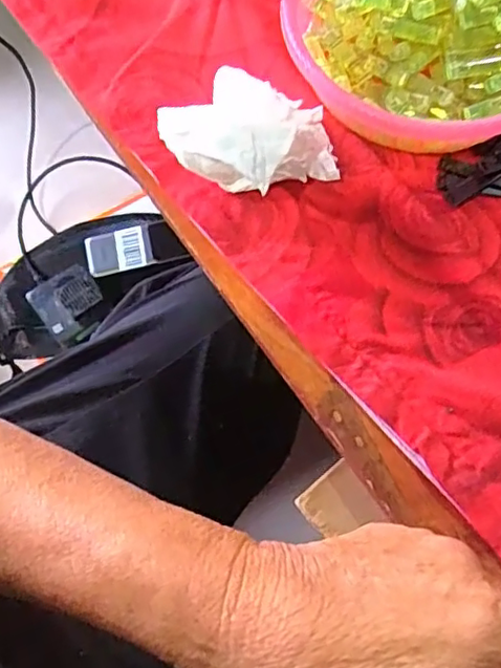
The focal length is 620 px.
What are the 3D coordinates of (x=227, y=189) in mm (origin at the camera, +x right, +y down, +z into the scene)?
(-13, -85, 359)

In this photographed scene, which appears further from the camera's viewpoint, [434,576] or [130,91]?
[130,91]

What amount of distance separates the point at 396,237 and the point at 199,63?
0.563 ft

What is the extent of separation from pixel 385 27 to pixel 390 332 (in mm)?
182

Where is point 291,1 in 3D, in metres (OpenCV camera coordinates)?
(0.024, -0.194, 0.352)

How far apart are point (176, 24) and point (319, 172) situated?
0.15m

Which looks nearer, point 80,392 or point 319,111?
point 319,111

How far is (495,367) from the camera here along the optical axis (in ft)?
1.07

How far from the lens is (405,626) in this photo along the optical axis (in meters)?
0.20

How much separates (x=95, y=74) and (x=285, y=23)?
0.417 feet

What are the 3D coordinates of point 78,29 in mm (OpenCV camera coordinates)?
(-113, -200, 401)

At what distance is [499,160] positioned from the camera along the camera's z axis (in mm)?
358

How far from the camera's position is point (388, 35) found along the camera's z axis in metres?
0.36

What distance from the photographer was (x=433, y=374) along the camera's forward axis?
33.0 cm

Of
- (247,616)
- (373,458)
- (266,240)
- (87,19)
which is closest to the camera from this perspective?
(247,616)

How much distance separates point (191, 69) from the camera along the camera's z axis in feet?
1.28

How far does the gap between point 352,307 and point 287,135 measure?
0.10 metres

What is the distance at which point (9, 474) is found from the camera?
8.93 inches

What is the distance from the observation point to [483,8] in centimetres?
35.1

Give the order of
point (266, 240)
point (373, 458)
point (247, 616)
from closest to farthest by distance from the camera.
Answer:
point (247, 616)
point (373, 458)
point (266, 240)

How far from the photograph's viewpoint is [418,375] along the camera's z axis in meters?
0.33

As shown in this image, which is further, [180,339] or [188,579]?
[180,339]

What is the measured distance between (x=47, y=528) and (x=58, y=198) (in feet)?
2.73
